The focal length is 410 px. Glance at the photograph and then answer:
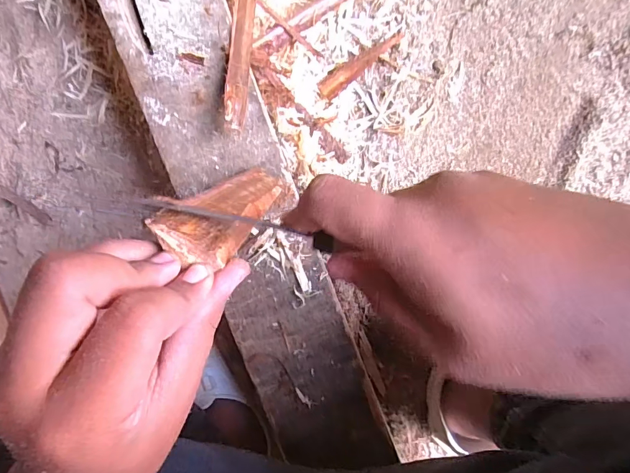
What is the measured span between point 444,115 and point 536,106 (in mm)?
110

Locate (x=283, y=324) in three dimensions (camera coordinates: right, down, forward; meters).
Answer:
(-0.033, 0.092, 0.427)

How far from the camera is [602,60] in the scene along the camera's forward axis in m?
0.503

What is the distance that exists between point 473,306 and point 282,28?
42.0 centimetres

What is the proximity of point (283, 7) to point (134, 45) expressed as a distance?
0.173m

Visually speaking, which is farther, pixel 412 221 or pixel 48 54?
pixel 48 54

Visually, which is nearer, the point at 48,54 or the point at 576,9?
the point at 576,9

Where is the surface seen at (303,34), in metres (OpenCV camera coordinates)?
(-0.015, -0.238, 0.480)

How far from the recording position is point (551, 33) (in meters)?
0.502

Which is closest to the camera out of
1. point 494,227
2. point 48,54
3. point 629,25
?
point 494,227

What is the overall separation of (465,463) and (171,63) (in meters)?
0.434

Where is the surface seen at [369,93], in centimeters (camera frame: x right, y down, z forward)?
(6.7, -17.8, 51.2)

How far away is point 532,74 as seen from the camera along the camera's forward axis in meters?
0.509

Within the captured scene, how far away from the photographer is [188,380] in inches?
7.10

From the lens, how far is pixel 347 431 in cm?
43.6

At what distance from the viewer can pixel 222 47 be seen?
40.1cm

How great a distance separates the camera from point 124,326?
5.34 inches

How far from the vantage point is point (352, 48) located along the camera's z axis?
19.57 inches

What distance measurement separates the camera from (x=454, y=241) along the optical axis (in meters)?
0.142

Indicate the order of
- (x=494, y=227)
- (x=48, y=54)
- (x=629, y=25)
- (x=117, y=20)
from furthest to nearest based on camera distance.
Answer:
(x=48, y=54), (x=629, y=25), (x=117, y=20), (x=494, y=227)

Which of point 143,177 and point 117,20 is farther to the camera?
point 143,177

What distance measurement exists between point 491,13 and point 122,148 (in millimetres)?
513

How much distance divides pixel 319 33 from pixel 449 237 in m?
0.420
